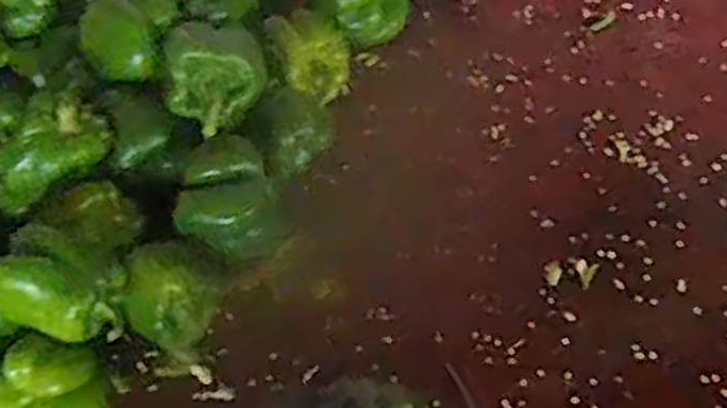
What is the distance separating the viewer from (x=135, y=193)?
59.6 centimetres

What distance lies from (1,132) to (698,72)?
579 mm

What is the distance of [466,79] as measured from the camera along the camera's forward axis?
71.2cm

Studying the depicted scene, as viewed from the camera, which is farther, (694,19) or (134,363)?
(694,19)

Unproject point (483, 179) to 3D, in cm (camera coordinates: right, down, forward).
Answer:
(9.5, -2.0, 64.7)

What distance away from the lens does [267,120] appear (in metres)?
0.637

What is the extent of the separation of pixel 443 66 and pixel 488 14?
78mm

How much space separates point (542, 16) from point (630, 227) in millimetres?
242

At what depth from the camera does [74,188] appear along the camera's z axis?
22.93 inches

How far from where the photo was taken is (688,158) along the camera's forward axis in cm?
64.3

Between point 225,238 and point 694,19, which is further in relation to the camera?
point 694,19

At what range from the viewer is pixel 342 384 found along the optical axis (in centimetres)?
55.3

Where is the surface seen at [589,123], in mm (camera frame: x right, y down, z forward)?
(186, -66, 668)

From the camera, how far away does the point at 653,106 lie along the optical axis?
674mm

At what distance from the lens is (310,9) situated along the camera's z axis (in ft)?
2.302

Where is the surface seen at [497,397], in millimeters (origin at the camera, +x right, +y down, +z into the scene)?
(90, 129, 541)

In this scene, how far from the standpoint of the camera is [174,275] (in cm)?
55.5

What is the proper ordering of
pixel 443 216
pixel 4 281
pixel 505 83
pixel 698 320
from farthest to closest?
pixel 505 83 > pixel 443 216 > pixel 698 320 > pixel 4 281

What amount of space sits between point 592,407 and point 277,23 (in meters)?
0.388

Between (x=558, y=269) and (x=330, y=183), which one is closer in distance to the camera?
(x=558, y=269)

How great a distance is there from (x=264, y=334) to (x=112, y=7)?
0.885 feet

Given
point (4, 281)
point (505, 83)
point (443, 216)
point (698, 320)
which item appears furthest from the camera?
point (505, 83)

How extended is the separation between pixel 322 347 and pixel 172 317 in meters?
0.105
